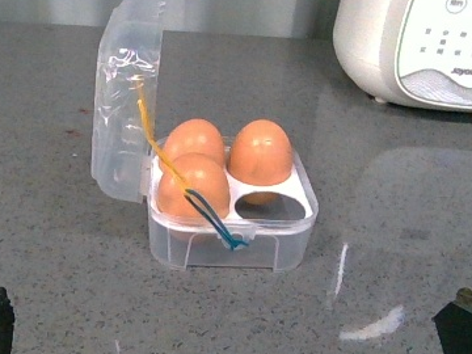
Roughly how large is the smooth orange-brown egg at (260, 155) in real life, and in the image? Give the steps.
True span ≈ 4.4 cm
Opposite edges: (260, 119), (260, 185)
Span in pixels = 185 − 119 = 66 px
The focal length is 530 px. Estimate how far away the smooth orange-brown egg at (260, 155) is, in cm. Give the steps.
Depth = focal length × true span ÷ span in pixels = 530 × 4.4 ÷ 66 = 35.3 cm
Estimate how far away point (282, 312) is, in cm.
27.9
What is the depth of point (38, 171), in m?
0.393
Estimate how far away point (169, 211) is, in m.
0.292
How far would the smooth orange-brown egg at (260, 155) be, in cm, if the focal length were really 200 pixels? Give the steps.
Depth = focal length × true span ÷ span in pixels = 200 × 4.4 ÷ 66 = 13.3 cm
